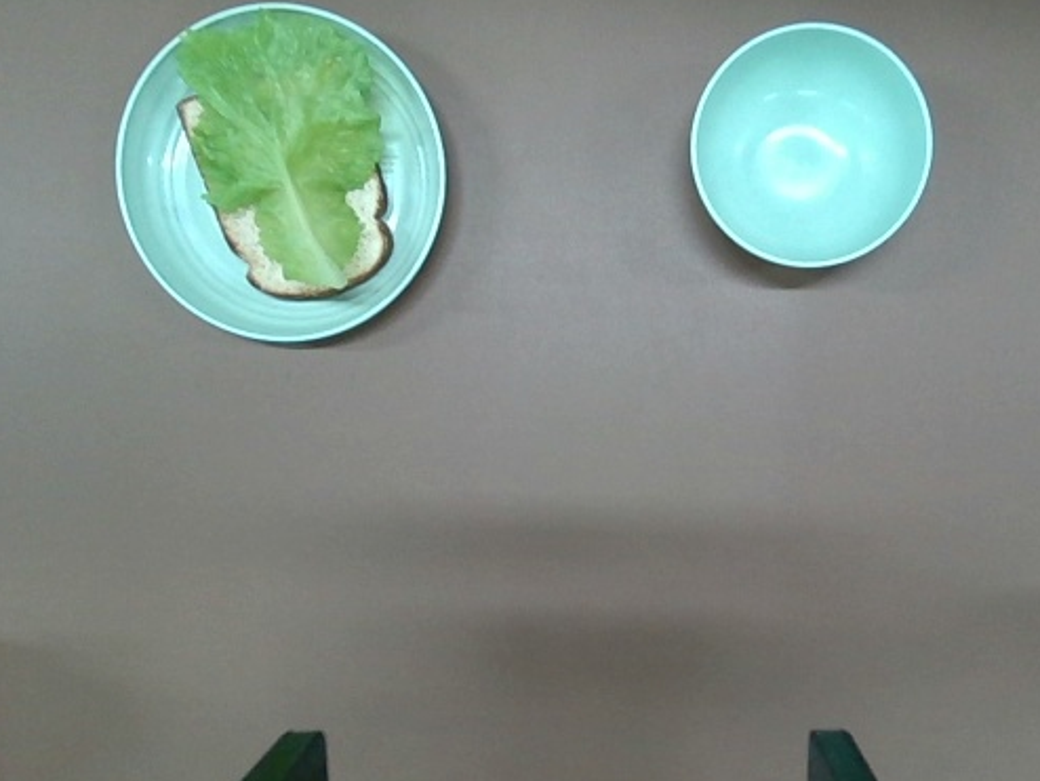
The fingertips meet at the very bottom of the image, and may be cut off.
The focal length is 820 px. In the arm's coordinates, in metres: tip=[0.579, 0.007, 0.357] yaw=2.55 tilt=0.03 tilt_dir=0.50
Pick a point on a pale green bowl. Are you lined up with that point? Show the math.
Pale green bowl: pixel (813, 125)
Where the gripper would land: (614, 471)
Error right in the picture ≈ 0.125 m
Error up in the picture ≈ 0.210 m
Picture right, in the arm's axes = (cos(yaw), sin(yaw)) = (cos(2.55), sin(2.55)) = (-0.830, 0.558)
Picture up, in the arm's axes = (-sin(yaw), cos(yaw)) = (-0.558, -0.830)
Move = error right × picture right + error up × picture up = 0.125 × (-0.830, 0.558) + 0.210 × (-0.558, -0.830) = (-0.221, -0.105) m
Target = tip + move = (0.579, 0.007) + (-0.221, -0.105) = (0.358, -0.098) m
Distance to move = √((-0.221)² + (-0.105)²) = 0.245 m
Lined up (within 0.02 m)? 0.245 ≥ 0.02, so no
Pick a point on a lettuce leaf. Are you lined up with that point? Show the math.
Lettuce leaf: pixel (289, 127)
Where the gripper would land: (614, 471)
Error right in the picture ≈ -0.185 m
Error up in the picture ≈ 0.211 m
Picture right, in the arm's axes = (cos(yaw), sin(yaw)) = (cos(2.55), sin(2.55)) = (-0.830, 0.558)
Picture up, in the arm's axes = (-sin(yaw), cos(yaw)) = (-0.558, -0.830)
Move = error right × picture right + error up × picture up = -0.185 × (-0.830, 0.558) + 0.211 × (-0.558, -0.830) = (0.036, -0.278) m
Target = tip + move = (0.579, 0.007) + (0.036, -0.278) = (0.615, -0.271) m
Distance to move = √(0.036² + (-0.278)²) = 0.280 m
Lined up (within 0.02 m)? 0.280 ≥ 0.02, so no
